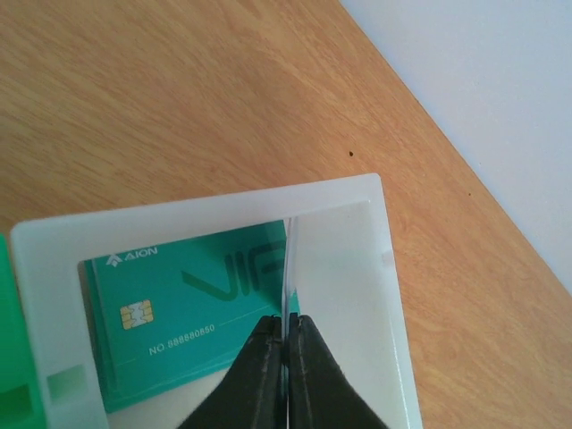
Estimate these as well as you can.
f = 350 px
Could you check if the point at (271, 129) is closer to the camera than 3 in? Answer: no
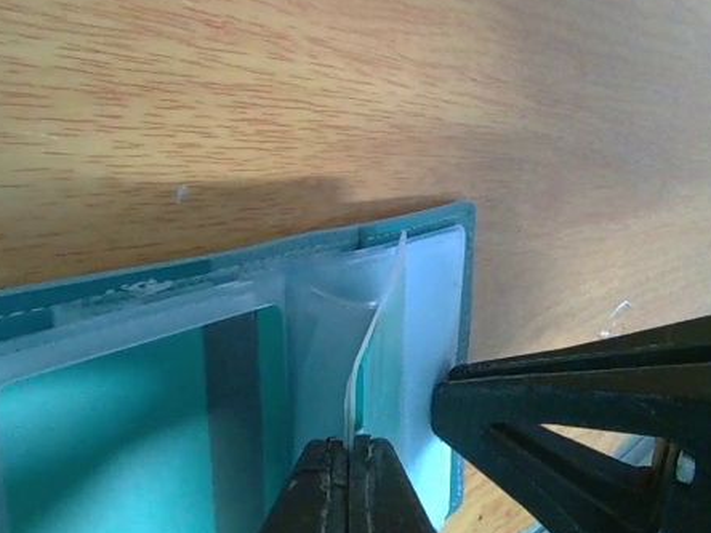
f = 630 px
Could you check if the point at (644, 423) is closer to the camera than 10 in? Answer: yes
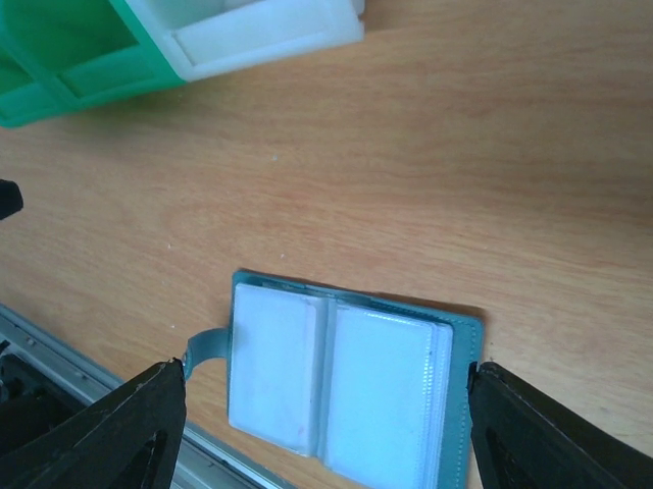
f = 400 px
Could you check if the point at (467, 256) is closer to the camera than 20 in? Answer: yes
